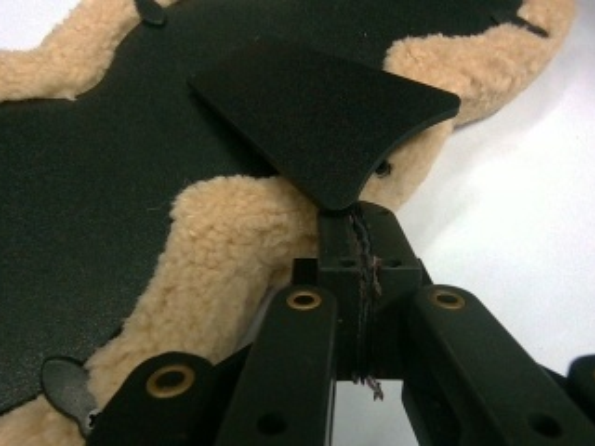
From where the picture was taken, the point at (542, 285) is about 12 centimetres away.
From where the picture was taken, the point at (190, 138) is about 12 centimetres away.
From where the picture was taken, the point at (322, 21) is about 14 centimetres away.
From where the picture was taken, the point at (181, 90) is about 13 centimetres away.
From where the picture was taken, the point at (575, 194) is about 14 centimetres away.
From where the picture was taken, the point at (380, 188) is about 11 centimetres away.
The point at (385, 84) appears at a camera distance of 12 centimetres.
